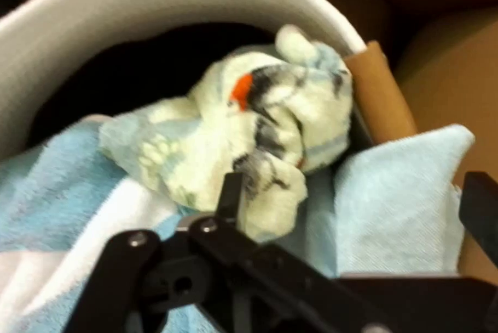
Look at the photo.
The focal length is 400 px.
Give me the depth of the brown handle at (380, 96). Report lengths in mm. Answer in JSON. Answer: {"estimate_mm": 258}
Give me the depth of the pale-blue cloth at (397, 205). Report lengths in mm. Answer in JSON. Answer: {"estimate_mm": 262}
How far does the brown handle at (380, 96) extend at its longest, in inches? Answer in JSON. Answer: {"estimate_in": 2.4}
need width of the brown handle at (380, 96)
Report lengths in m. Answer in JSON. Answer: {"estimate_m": 0.029}
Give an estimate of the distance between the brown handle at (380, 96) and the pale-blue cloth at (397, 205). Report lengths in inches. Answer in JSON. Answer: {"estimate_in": 2.8}
